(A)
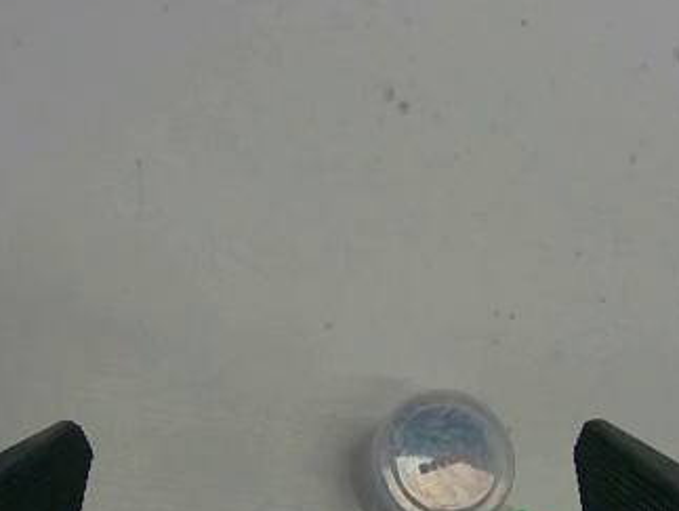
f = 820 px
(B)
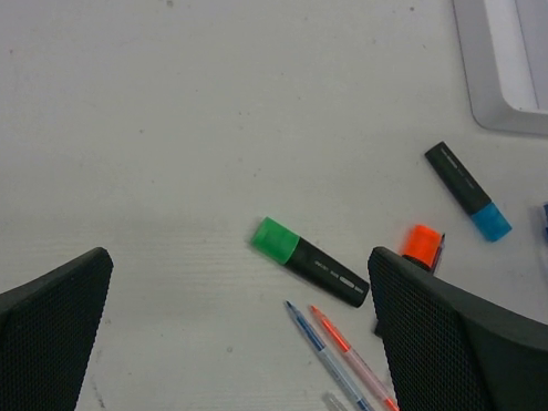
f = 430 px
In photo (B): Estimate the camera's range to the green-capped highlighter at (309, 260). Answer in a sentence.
Its depth is about 34.6 centimetres.
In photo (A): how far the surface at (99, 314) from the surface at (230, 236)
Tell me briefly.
roughly 7.3 centimetres
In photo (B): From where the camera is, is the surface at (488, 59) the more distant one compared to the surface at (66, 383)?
yep
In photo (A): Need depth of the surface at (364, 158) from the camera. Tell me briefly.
Somewhere near 43.7 centimetres.
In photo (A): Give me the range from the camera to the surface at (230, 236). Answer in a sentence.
The depth is 40.8 centimetres.
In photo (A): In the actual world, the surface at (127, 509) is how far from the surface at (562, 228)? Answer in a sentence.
I'd say 26.1 centimetres.
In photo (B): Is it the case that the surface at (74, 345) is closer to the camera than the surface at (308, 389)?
yep
